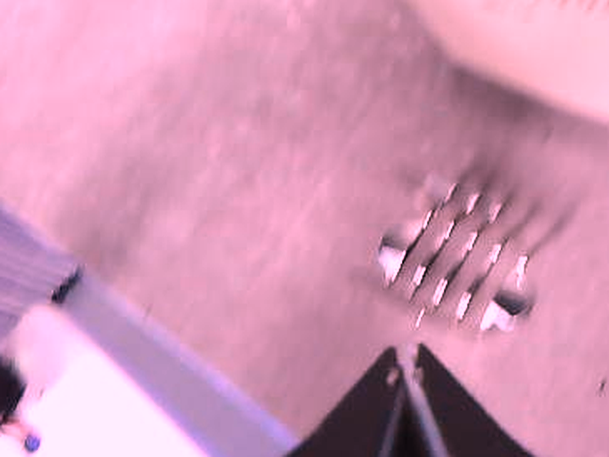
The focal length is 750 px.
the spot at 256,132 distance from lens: 60.7 centimeters
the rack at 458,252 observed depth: 46.5 centimeters
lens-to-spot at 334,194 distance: 53.9 centimeters
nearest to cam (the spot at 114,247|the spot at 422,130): The spot at 422,130
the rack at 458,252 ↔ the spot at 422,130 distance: 9.9 centimeters
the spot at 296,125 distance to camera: 58.6 centimeters
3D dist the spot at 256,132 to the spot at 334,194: 10.4 centimeters
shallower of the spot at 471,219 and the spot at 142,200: The spot at 471,219
